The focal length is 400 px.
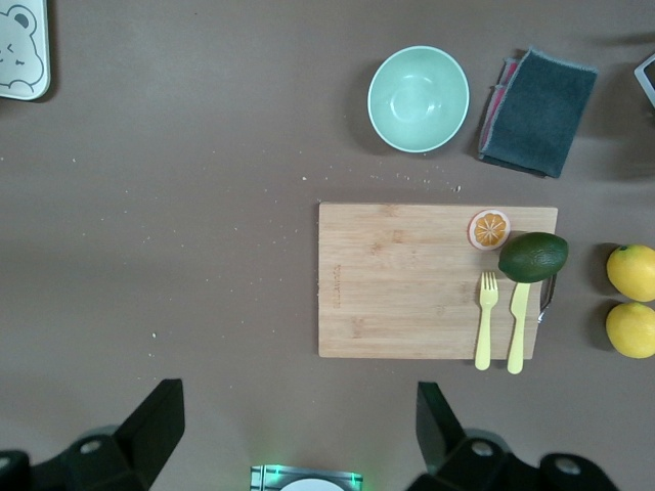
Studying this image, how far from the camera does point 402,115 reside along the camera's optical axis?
51.0cm

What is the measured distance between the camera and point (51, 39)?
0.51 m

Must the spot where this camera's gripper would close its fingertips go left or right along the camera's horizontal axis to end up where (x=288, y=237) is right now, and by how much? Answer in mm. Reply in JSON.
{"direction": "left", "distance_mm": 50}

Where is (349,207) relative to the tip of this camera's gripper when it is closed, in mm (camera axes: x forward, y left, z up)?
(380, -37, 115)

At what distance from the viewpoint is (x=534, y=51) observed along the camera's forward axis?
1.597 ft

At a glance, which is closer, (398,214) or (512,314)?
(398,214)

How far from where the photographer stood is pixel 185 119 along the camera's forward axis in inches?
20.83

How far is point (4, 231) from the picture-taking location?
57.6 cm

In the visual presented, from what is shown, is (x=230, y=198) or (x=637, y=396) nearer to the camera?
(x=230, y=198)

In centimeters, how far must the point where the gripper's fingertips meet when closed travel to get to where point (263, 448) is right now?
59.4

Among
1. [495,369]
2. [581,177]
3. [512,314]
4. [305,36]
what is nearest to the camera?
[305,36]

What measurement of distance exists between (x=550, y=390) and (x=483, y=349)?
14.9 cm

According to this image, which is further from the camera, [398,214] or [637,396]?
[637,396]

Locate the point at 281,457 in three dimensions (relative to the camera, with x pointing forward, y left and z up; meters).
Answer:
(0.679, 0.083, -0.364)

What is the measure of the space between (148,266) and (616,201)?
67.8 centimetres

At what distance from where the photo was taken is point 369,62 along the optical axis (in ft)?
1.66

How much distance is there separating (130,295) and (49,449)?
0.34 m

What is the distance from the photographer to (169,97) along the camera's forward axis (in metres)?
0.52

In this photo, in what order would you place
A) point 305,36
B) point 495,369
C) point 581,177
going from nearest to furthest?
point 305,36, point 581,177, point 495,369

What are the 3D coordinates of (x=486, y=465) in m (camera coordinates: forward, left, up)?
(0.098, -0.039, -0.054)

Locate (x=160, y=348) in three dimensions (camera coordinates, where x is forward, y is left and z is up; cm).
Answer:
(62.5, 26.9, -16.0)

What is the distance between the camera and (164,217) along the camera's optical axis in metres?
0.57

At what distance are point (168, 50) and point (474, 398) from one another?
0.68m

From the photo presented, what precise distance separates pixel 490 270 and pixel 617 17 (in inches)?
13.84

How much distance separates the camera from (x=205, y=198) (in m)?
0.56

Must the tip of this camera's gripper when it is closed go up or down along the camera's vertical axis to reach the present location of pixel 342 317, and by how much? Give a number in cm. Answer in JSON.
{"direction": "down", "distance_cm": 4.5}

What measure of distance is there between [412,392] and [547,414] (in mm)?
226
